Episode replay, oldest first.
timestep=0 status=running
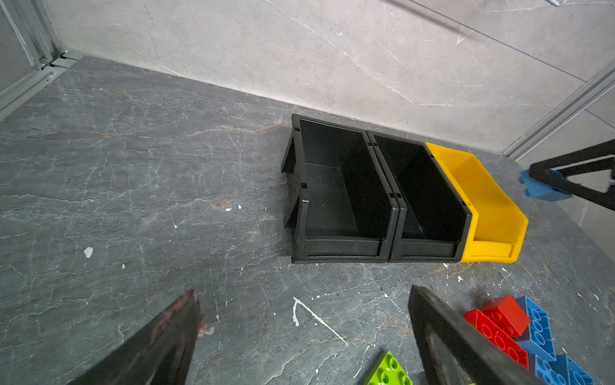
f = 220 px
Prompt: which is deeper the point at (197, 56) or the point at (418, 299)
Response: The point at (197, 56)

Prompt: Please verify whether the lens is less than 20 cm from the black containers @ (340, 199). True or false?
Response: False

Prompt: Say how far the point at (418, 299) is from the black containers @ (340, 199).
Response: 25.2 cm

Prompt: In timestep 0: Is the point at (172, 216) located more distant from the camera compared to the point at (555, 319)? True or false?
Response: False

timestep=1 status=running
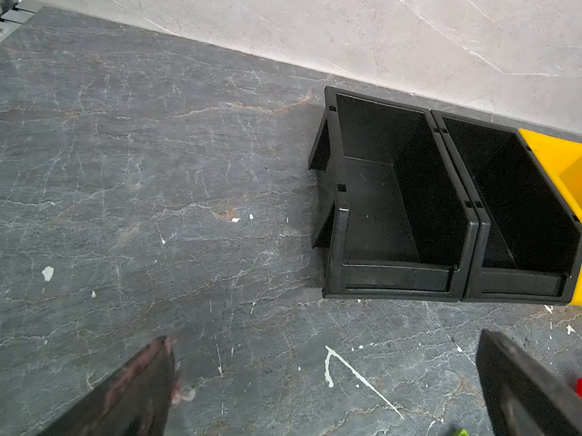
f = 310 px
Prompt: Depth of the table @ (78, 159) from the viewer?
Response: 29.5 cm

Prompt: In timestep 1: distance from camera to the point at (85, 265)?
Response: 24.9 cm

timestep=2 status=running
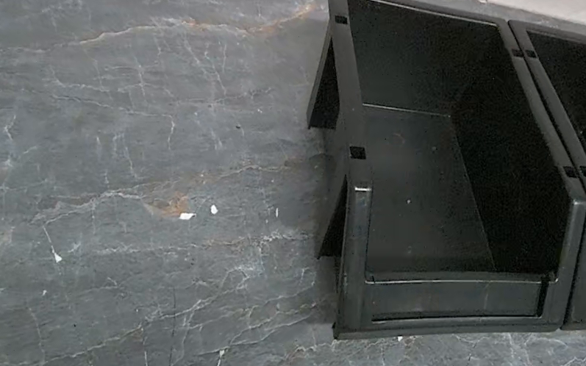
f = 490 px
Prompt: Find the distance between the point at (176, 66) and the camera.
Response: 34.3 cm

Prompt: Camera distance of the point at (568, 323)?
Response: 23.2 cm

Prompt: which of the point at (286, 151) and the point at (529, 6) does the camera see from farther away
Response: The point at (529, 6)

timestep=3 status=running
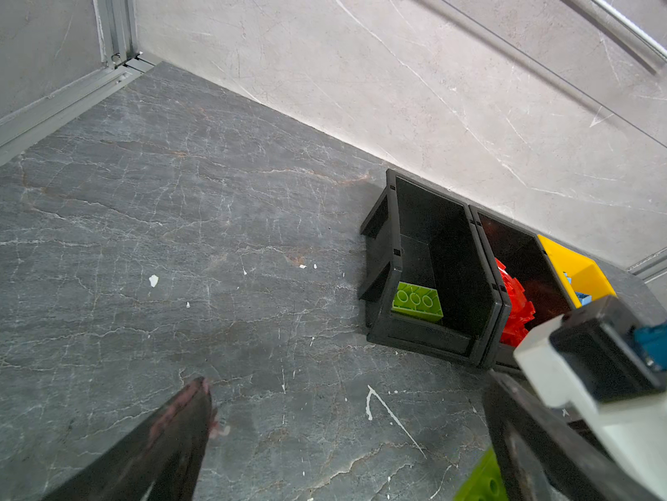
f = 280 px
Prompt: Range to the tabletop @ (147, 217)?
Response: 27.3 cm

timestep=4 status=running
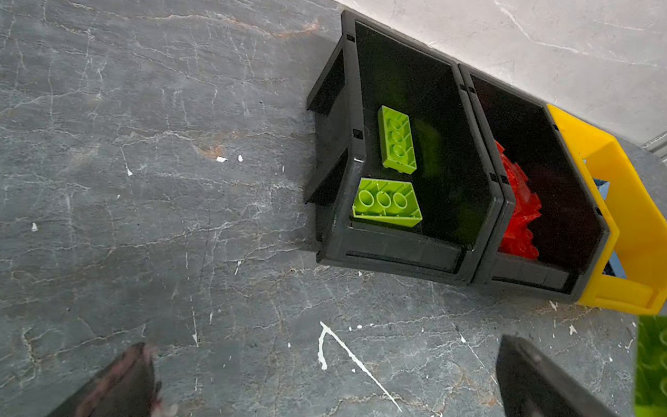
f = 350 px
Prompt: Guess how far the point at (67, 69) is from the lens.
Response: 23.1 cm

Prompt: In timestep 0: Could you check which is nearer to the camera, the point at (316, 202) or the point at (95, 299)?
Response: The point at (95, 299)

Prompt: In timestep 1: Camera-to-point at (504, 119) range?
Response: 50.9 cm

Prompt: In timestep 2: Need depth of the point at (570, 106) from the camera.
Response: 34.8 cm

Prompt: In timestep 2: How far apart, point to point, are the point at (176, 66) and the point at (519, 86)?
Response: 21.8 cm

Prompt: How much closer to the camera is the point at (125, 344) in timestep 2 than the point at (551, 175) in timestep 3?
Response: 29.1 cm

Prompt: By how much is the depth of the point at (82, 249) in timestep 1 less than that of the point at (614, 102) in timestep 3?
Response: 17.0 cm

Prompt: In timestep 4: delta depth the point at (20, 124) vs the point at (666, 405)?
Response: 4.8 cm

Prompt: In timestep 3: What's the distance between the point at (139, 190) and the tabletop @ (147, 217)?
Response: 3.4 cm

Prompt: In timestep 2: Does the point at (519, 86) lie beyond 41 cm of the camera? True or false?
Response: False

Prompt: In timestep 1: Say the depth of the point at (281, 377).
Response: 23.0 cm

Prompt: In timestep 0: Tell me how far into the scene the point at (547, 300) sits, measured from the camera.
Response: 34.8 cm

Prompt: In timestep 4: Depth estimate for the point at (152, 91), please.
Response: 25.3 cm

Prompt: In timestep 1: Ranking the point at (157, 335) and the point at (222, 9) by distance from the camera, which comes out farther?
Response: The point at (222, 9)

